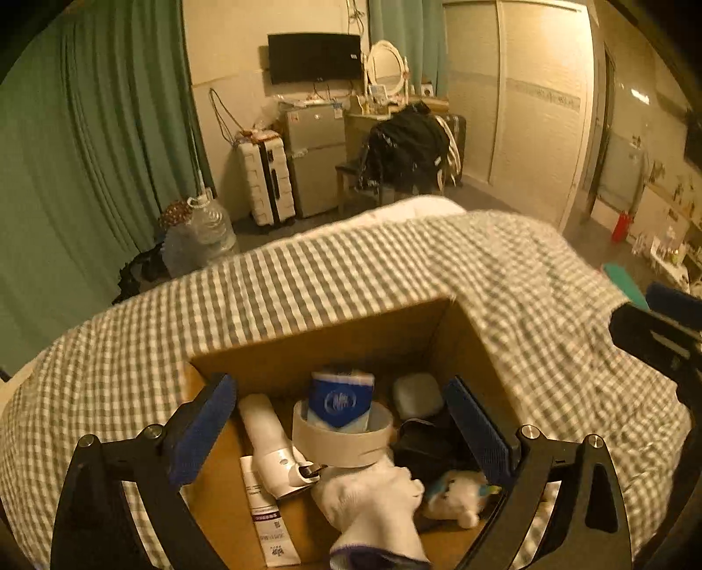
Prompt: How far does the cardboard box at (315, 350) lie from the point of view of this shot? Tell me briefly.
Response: 20.5 centimetres.

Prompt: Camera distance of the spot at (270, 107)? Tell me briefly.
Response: Roughly 153.8 centimetres.

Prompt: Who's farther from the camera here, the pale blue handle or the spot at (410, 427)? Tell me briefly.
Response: I don't see any pale blue handle in this image.

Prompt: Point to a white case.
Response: (417, 394)

